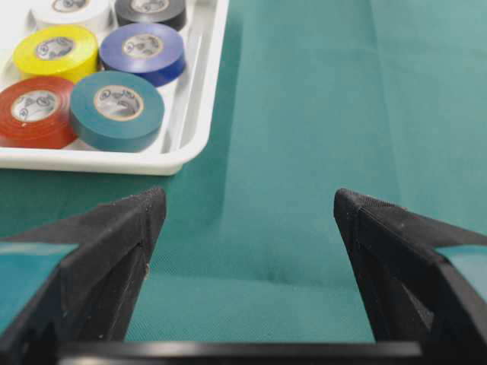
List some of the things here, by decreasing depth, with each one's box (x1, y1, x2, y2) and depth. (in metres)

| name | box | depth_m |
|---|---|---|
| blue tape roll | [100, 23, 186, 87] | 0.435 |
| yellow tape roll | [14, 25, 98, 83] | 0.424 |
| green tablecloth | [0, 0, 487, 341] | 0.421 |
| white plastic tray | [0, 0, 228, 176] | 0.417 |
| red tape roll | [0, 77, 77, 149] | 0.402 |
| blue tape roll | [71, 71, 164, 152] | 0.387 |

